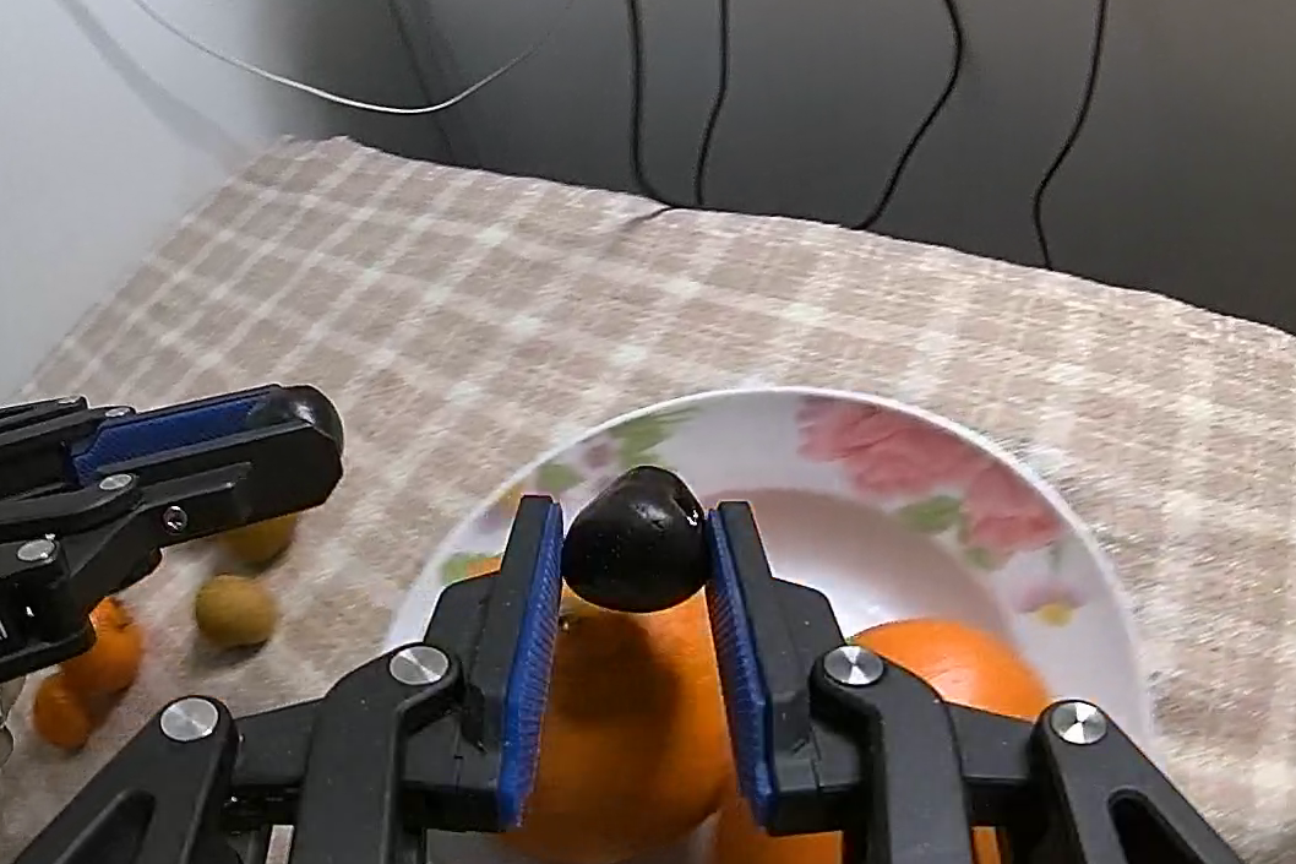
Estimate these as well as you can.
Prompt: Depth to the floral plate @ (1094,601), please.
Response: ~13.7 cm

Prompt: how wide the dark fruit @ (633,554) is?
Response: ~2.4 cm

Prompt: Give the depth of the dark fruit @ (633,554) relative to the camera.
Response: ~10.8 cm

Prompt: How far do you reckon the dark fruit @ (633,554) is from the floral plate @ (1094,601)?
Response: ~11.1 cm

